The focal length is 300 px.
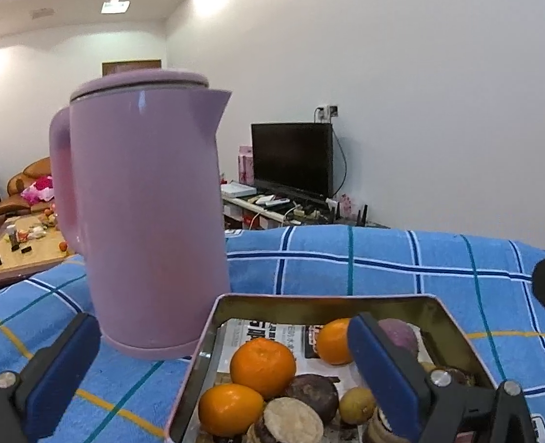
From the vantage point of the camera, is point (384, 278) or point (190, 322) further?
point (384, 278)

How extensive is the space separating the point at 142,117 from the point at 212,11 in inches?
128.50

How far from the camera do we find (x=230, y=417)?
0.145 m

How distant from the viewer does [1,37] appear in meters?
2.179

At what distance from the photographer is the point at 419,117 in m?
1.310

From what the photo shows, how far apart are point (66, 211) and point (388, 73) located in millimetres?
1619

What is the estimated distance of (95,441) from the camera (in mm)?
128

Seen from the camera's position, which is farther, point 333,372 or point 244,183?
point 244,183

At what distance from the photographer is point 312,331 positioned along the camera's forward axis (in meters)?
0.254

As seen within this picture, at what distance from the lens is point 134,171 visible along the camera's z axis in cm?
18.3

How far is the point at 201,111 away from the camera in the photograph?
0.200 meters

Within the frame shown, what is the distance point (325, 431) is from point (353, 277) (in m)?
0.170

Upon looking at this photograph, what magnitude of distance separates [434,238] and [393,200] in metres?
1.294

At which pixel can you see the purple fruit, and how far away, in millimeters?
(399,330), 188 millimeters

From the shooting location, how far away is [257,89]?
228.8 centimetres

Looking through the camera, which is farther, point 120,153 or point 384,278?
point 384,278

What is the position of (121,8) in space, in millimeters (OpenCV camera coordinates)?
(-1844, -2891, 2852)

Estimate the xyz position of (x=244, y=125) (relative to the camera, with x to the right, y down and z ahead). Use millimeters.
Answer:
(-233, -854, 2550)
